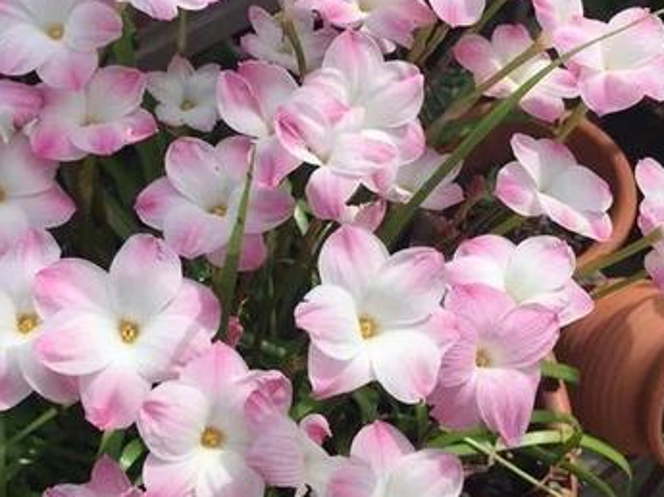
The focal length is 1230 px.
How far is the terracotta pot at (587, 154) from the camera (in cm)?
109.4
